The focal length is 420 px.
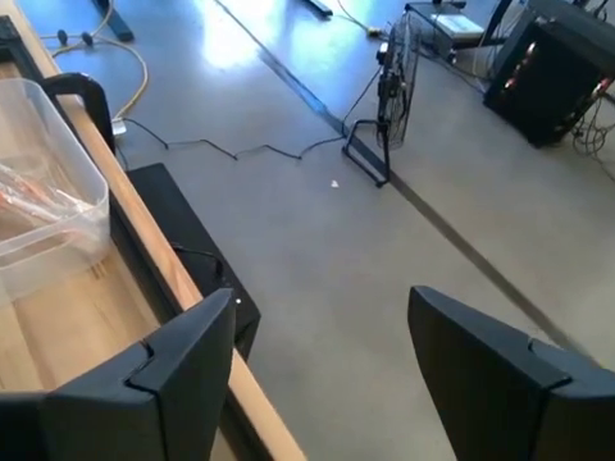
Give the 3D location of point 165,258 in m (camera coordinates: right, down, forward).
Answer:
(-0.132, 0.026, 0.381)

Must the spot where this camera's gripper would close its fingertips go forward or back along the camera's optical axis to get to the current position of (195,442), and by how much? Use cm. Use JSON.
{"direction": "back", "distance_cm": 3.7}

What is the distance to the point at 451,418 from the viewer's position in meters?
0.085

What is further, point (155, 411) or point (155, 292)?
point (155, 292)

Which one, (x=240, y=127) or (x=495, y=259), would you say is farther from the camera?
(x=240, y=127)

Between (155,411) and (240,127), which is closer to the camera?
(155,411)

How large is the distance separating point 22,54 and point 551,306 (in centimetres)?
182.9

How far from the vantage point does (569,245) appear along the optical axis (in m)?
1.927

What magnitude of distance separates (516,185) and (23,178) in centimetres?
220.0

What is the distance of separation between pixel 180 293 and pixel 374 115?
2.035 m

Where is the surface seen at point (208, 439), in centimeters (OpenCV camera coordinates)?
(-2.0, 4.2, 8.1)

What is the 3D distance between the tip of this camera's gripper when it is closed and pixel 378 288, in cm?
143.2

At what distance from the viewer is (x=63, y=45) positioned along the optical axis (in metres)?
1.990

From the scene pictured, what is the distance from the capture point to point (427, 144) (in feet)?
7.122

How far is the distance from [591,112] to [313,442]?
2.448 metres

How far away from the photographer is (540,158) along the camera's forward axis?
2347 mm

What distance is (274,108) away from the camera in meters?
2.059

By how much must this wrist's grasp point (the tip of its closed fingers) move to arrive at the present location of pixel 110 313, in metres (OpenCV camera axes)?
(-0.174, 0.052, 0.235)

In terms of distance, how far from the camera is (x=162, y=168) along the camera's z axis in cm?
93.3

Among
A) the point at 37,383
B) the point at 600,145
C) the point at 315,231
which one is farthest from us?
the point at 600,145

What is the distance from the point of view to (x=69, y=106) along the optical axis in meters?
0.486

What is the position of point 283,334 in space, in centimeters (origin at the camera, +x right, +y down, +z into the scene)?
(-7.6, 32.8, 130.1)

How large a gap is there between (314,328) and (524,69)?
6.530 feet

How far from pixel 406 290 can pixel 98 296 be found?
1312mm

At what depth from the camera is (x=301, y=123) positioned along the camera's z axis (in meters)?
2.034

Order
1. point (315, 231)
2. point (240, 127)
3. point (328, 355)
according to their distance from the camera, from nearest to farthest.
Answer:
1. point (328, 355)
2. point (315, 231)
3. point (240, 127)

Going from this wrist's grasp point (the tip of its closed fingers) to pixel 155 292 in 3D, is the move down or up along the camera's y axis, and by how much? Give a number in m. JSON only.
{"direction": "down", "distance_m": 0.036}
